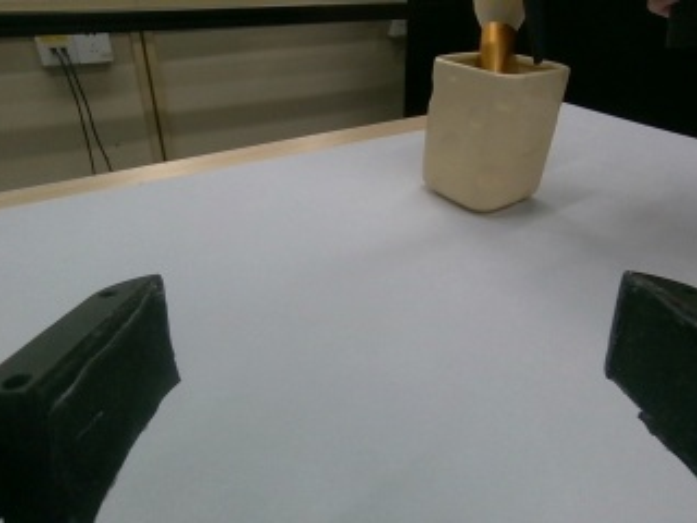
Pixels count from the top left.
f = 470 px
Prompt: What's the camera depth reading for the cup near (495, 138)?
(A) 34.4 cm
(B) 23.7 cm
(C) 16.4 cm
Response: A

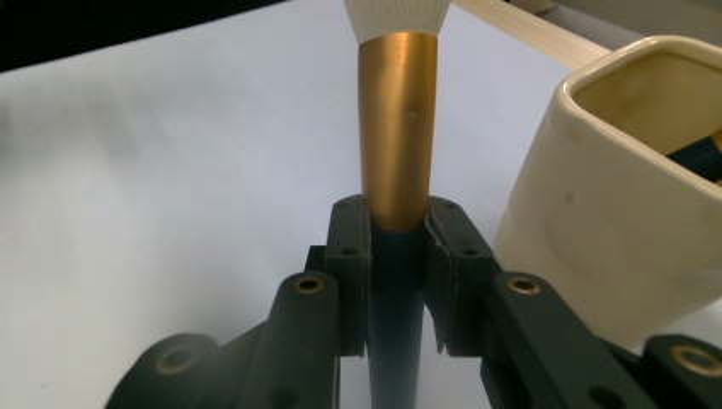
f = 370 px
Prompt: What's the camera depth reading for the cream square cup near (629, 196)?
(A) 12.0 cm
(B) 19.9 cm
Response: A

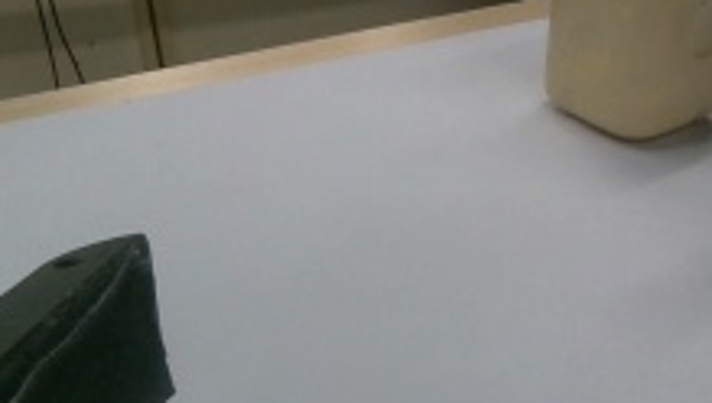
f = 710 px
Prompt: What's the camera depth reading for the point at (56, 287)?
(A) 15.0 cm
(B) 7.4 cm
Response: B

